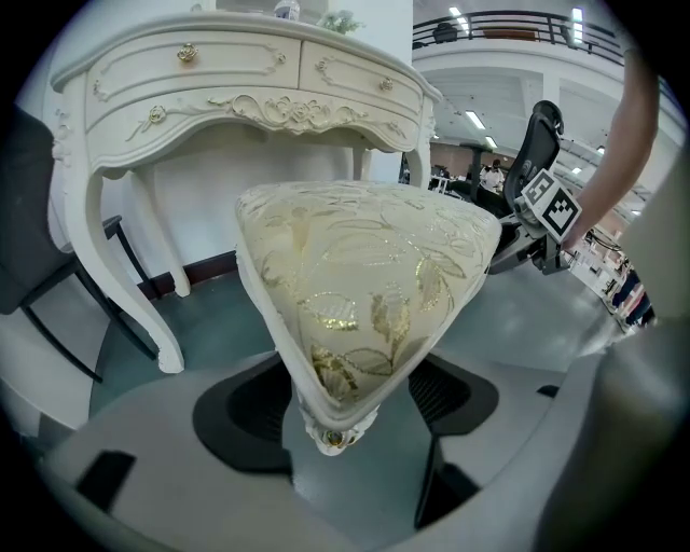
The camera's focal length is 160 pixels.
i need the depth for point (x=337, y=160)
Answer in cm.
75.6 centimetres.

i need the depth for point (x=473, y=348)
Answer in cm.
45.3 centimetres.

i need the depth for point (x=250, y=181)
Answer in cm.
56.1 centimetres.

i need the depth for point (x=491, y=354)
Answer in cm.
42.8 centimetres.

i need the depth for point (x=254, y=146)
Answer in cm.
49.8 centimetres.

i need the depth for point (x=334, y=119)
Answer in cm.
27.1 centimetres.

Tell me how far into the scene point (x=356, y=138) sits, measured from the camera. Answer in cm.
63.3 centimetres.

